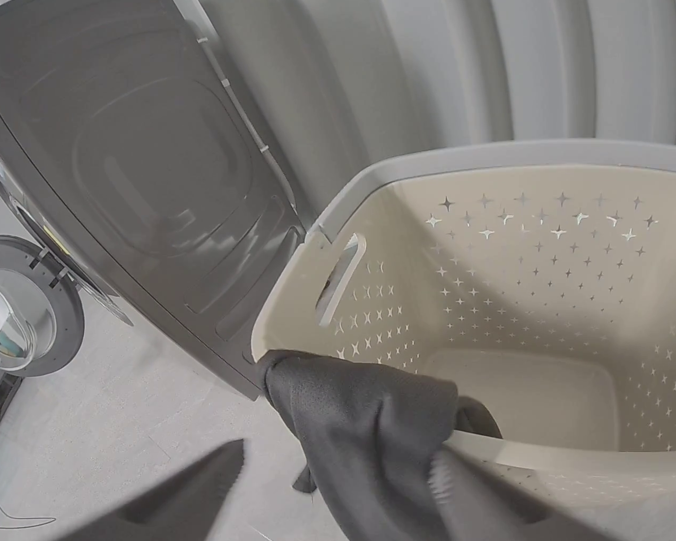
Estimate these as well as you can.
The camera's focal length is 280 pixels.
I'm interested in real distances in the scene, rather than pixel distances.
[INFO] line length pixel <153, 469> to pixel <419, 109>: 1.057 m
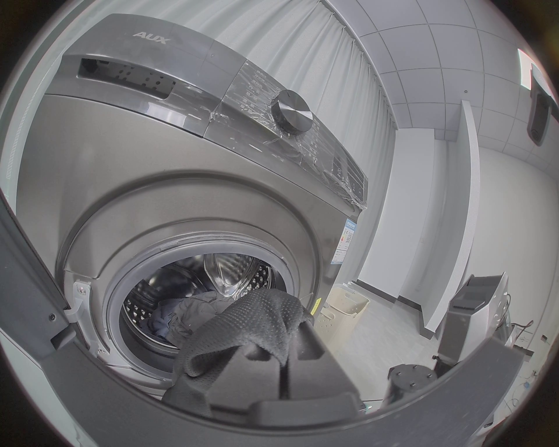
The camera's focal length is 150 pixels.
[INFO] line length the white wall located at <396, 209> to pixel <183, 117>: 2.593 m
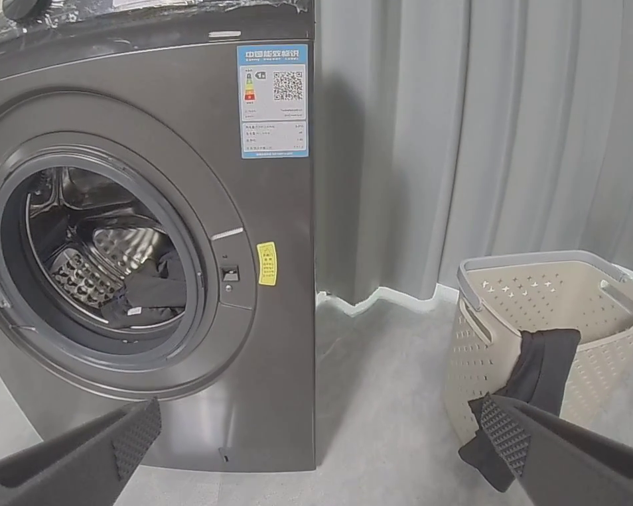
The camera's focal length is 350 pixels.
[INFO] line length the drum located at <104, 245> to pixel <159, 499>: 0.544 m
